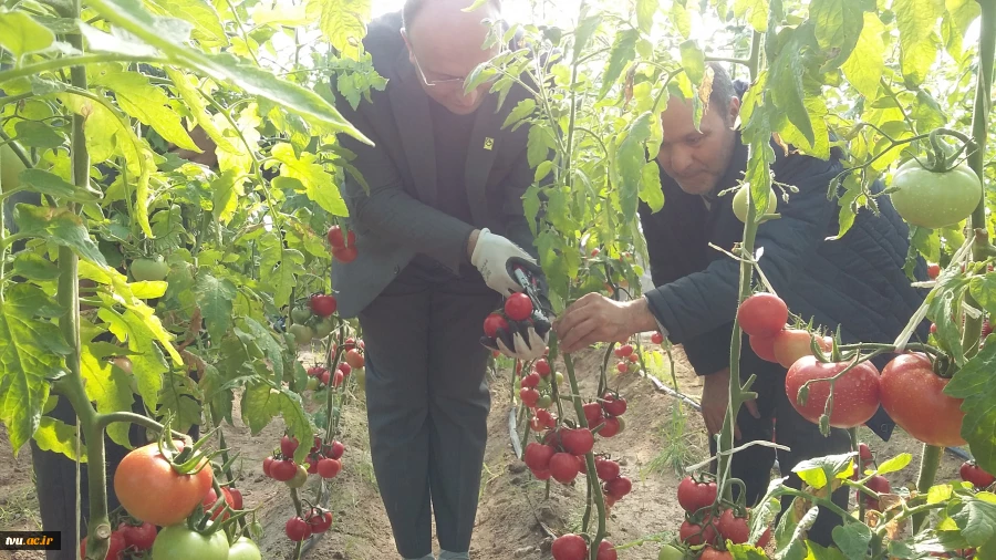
Would you mind estimating how wide the red tomato located at (158, 487) is, in mm? Answer in JSON.
Answer:
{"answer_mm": 79}
Would you mind estimating how wide the white glove located at (497, 261) is, in mm? Answer in JSON.
Answer:
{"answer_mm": 90}
Which is nearest the camera out of the white glove located at (497, 261) and the red tomato located at (158, 487)? Answer in JSON.
Answer:
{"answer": "red tomato"}
